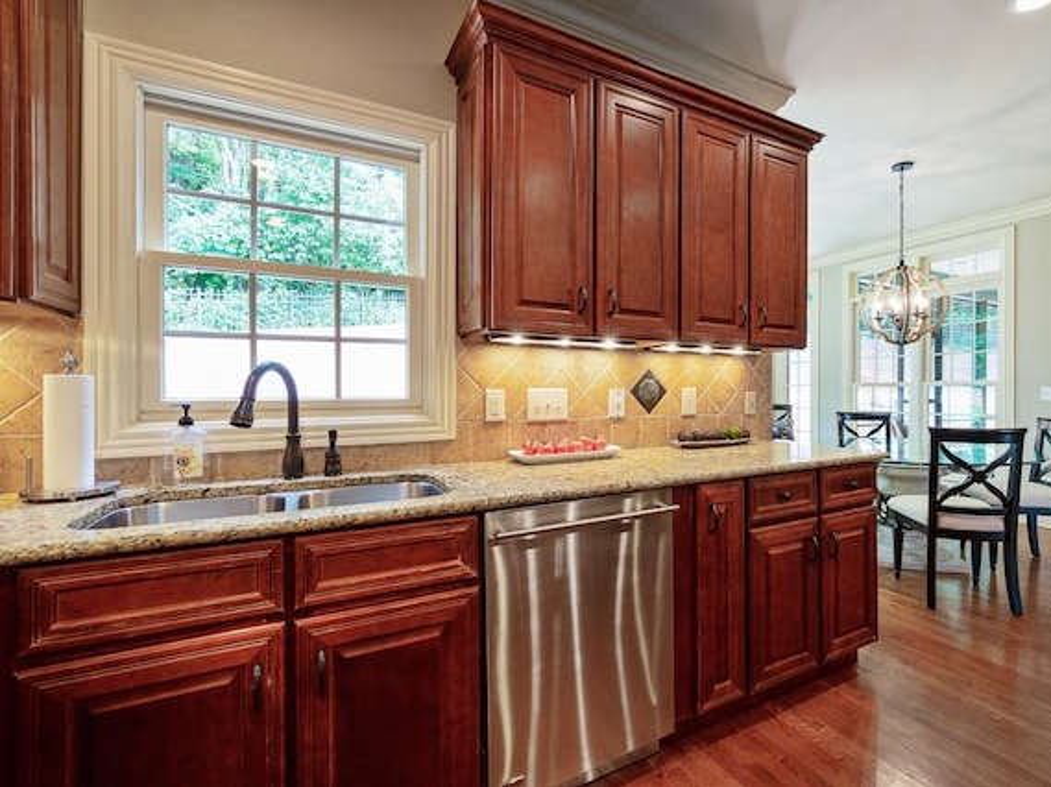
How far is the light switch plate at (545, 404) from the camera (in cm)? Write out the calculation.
Opposite edges: (526, 404), (568, 404)
True span: about 17.7 cm
Span in pixels = 568 - 526 = 42 px
Focal length: about 530 px
Depth = focal length * true span / span in pixels = 530 * 17.7 / 42 = 223.4 cm
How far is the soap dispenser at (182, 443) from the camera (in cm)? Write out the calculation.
Opposite edges: (185, 403), (185, 481)
True span: about 23.8 cm
Span in pixels = 481 - 403 = 78 px
Depth = focal length * true span / span in pixels = 530 * 23.8 / 78 = 161.7 cm
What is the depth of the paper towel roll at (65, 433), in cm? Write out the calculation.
Opposite edges: (67, 373), (67, 492)
True span: about 31.4 cm
Span in pixels = 492 - 373 = 119 px
Depth = focal length * true span / span in pixels = 530 * 31.4 / 119 = 139.8 cm
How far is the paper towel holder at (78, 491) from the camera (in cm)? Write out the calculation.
Opposite edges: (25, 463), (119, 488)
True span: about 25.9 cm
Span in pixels = sqrt((119 - 25)^2 + (488 - 463)^2) = 97 px
Depth = focal length * true span / span in pixels = 530 * 25.9 / 97 = 141.5 cm
